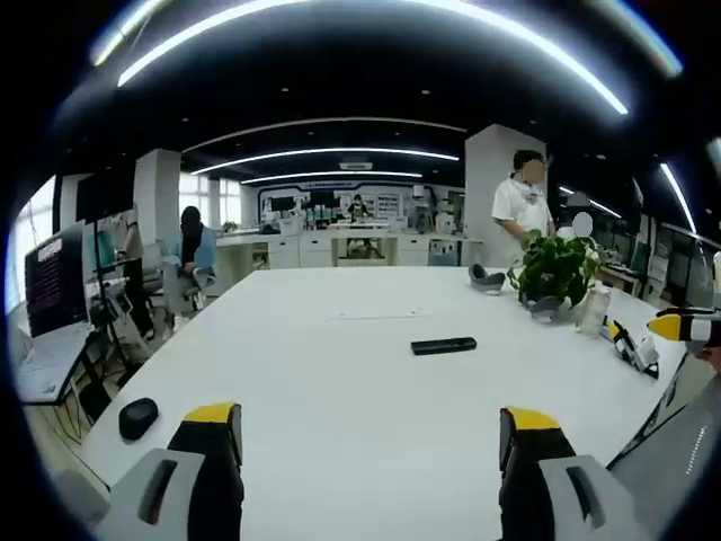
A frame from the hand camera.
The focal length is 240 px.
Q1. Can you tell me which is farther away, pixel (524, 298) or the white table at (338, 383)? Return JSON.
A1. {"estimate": "pixel (524, 298)"}

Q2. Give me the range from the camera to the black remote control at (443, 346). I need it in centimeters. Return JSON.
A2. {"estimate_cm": 47.6}

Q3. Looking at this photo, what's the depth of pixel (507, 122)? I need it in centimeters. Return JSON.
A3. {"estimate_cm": 164.8}

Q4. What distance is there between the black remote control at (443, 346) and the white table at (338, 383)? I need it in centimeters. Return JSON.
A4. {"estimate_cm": 23.2}

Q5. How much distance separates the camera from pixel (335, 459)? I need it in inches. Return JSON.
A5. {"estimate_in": 9.3}

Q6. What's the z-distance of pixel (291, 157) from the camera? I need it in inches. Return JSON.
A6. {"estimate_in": 127.6}

